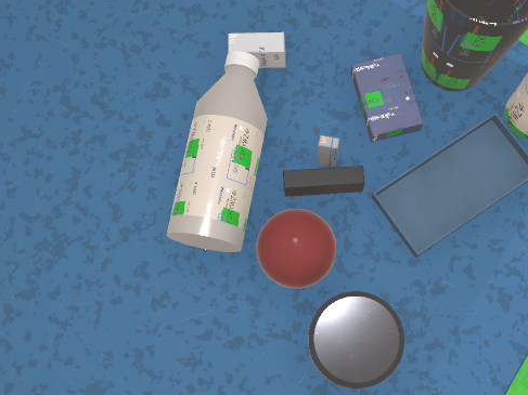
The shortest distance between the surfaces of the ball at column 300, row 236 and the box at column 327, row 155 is 2 inches.
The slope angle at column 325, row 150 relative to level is 89°.
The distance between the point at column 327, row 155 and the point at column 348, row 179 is 1 inch.
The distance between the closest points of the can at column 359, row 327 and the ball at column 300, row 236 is 1 inch.
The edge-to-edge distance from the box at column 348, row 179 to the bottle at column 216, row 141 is 1 inch.
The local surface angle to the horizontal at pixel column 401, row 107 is 0°.
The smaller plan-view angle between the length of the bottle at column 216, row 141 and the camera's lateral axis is 79°.
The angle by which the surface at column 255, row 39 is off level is 0°.
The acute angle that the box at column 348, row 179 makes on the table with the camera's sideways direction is 3°.
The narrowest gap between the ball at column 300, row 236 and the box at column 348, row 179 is 1 inch.
